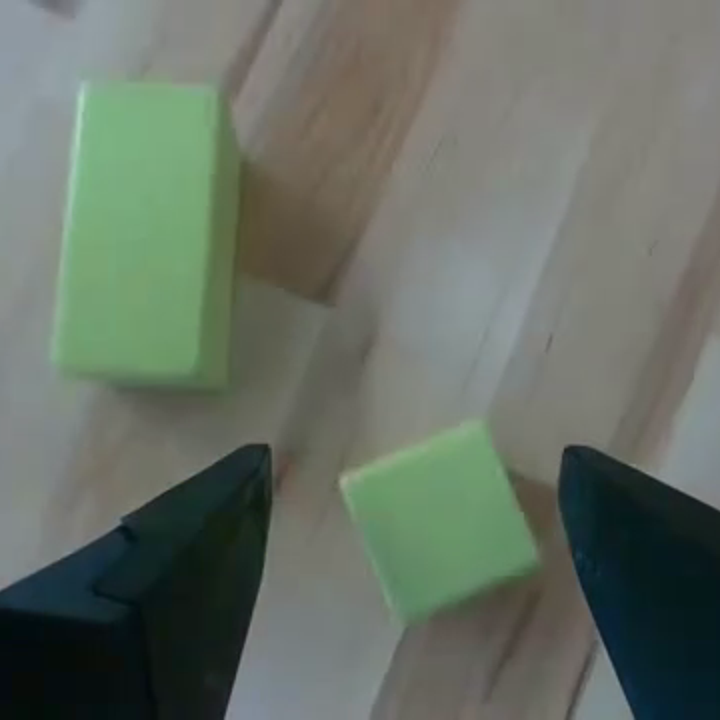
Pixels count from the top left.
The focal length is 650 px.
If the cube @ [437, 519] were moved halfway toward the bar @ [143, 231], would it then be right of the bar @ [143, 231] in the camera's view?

Yes.

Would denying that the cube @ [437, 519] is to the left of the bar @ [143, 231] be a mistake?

No.

